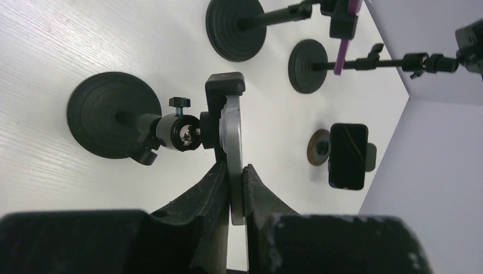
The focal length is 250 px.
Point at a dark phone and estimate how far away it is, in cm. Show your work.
Pixel: (349, 134)
Edges: (346, 188), (349, 123)
Size in the image = sqrt((349 - 346)^2 + (188 - 123)^2) = 65 px
Physical size ≈ 14.7 cm
Depth = focal length * physical size / size in the image = 250 * 14.7 / 65 = 56.5 cm
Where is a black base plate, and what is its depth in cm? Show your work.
Pixel: (111, 92)
Edges: (82, 145), (137, 78)
Size in the image = sqrt((137 - 82)^2 + (145 - 78)^2) = 87 px
Physical size ≈ 10.9 cm
Depth = focal length * physical size / size in the image = 250 * 10.9 / 87 = 31.3 cm
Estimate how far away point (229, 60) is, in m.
0.41
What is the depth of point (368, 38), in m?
0.64
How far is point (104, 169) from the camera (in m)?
0.34
